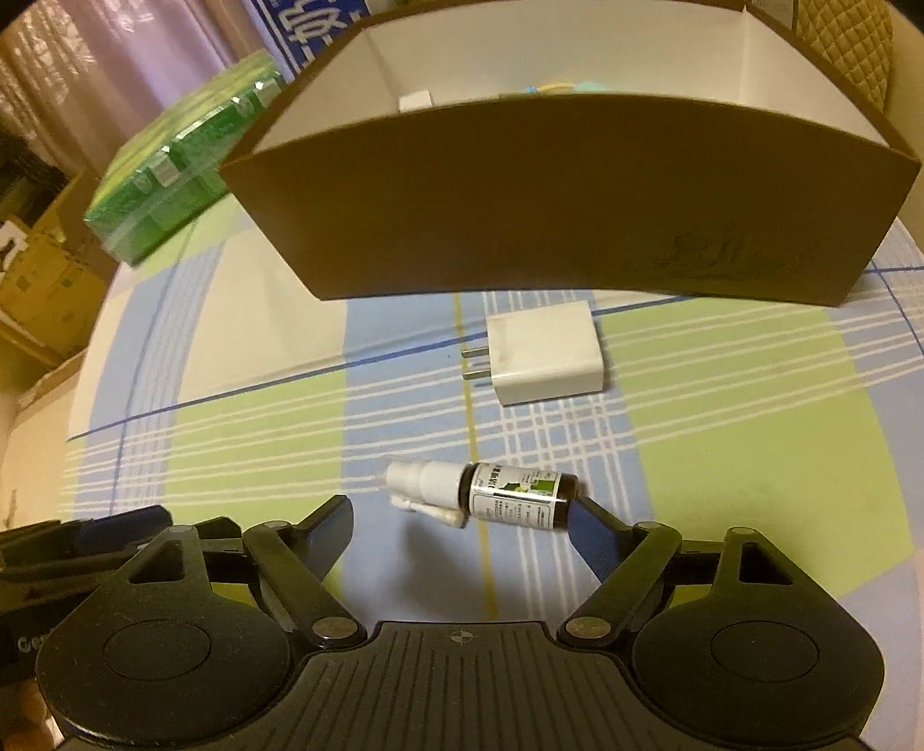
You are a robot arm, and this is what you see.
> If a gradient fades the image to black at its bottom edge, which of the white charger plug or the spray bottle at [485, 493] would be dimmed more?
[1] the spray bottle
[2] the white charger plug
1
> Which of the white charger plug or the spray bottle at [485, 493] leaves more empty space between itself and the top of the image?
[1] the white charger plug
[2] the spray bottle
2
